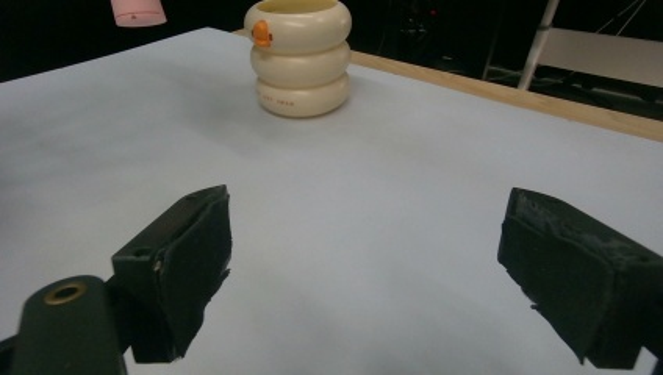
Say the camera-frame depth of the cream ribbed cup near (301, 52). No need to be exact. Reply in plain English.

About 305mm.

